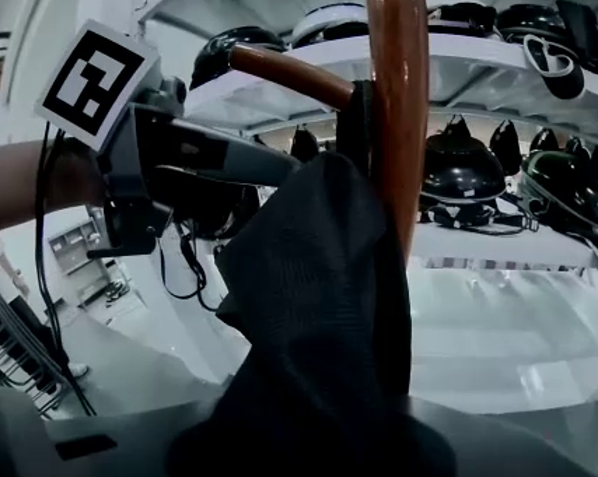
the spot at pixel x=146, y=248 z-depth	15 centimetres
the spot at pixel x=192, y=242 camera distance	70 centimetres
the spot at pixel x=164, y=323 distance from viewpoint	80 centimetres
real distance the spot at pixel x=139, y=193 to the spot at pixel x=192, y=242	63 centimetres
